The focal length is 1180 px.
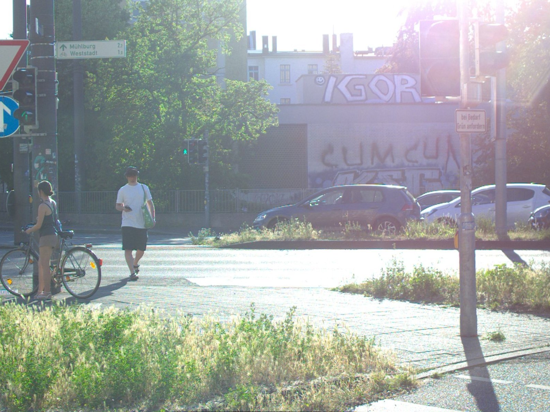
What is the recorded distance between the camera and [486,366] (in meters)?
10.0

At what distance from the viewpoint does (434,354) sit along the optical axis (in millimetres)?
10601

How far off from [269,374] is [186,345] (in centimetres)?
97

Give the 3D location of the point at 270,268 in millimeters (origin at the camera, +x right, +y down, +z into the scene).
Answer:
(-87, 1091, 20784)

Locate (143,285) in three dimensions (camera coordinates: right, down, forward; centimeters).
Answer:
(-203, 122, 1815)

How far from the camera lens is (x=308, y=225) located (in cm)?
2887

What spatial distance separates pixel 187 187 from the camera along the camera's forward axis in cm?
4418

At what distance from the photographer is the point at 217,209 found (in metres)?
42.6

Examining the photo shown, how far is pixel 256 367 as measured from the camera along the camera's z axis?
341 inches

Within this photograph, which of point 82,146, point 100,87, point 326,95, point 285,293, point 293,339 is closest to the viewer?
point 293,339

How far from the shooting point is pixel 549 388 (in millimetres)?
9072

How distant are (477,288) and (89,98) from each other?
34.4m

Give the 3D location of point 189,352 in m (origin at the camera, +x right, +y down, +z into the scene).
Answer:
(-0.69, 1.18, 9.56)

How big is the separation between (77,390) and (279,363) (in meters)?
1.71

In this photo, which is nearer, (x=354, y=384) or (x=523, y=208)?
(x=354, y=384)

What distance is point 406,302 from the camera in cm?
1512

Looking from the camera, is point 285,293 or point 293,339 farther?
point 285,293

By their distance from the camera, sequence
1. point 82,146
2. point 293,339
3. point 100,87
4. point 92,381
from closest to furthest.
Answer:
point 92,381 → point 293,339 → point 100,87 → point 82,146

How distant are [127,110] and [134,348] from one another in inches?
1729

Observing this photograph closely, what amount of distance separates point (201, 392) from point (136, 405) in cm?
44

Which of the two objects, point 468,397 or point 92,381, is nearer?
point 92,381

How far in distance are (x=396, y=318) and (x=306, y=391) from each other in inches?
208

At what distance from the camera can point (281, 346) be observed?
9013 mm
